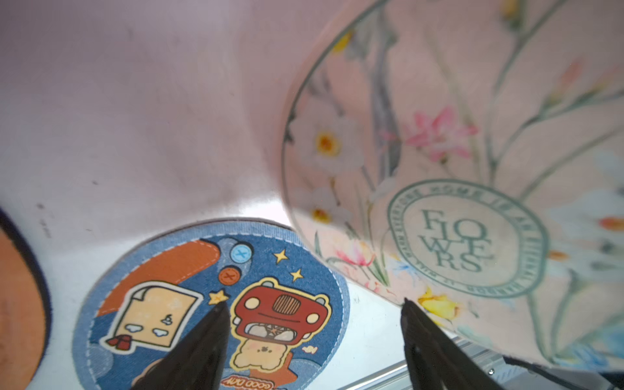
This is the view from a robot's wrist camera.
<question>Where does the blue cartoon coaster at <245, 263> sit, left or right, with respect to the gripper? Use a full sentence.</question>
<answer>The blue cartoon coaster at <245, 263> is positioned to the gripper's left.</answer>
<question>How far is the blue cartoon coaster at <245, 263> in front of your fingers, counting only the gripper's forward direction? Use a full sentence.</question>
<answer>The along-axis distance from the fingertips to the blue cartoon coaster at <245, 263> works out to 4.4 centimetres.</answer>
